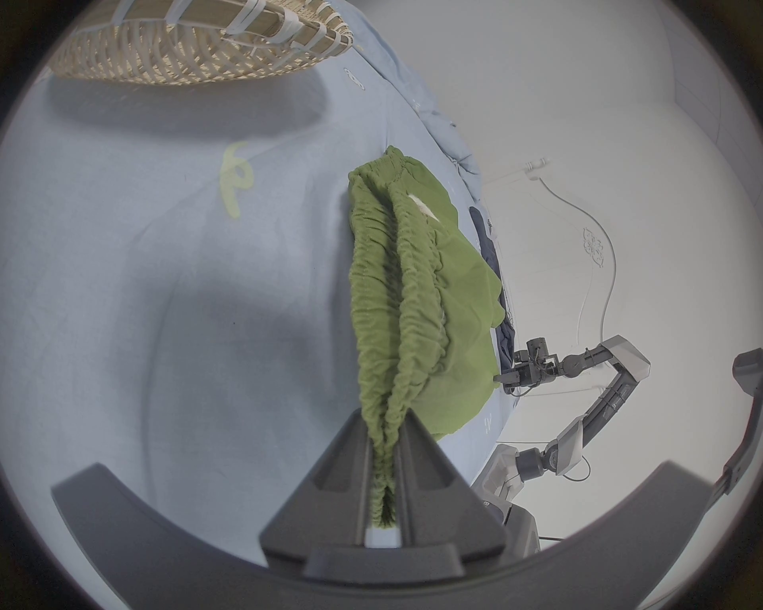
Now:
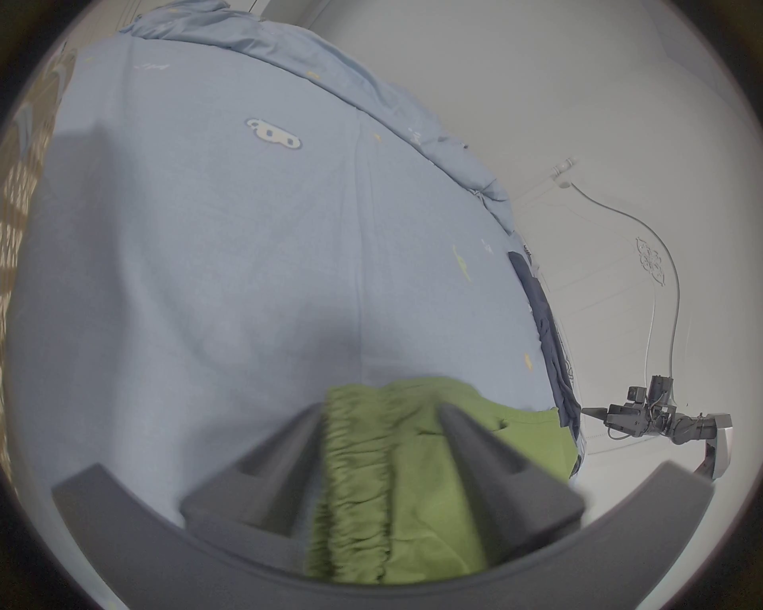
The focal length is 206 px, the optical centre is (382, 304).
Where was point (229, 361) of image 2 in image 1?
[353, 128]
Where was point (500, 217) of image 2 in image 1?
[470, 185]
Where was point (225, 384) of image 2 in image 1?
[351, 130]
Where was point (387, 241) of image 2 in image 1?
[395, 139]
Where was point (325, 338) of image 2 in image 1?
[376, 144]
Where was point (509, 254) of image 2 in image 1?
[470, 208]
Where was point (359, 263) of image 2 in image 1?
[385, 136]
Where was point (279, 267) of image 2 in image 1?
[363, 120]
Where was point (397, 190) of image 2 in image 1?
[401, 126]
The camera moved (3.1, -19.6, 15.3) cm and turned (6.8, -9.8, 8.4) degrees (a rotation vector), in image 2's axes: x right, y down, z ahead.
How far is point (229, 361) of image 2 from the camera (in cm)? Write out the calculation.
Same point in image 1: (353, 128)
Lens distortion: too large to triangulate
Depth by eye: about 6.5 cm
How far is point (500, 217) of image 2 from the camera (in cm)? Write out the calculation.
Same point in image 1: (470, 185)
Lens distortion: too large to triangulate
Depth by eye: about 66.5 cm
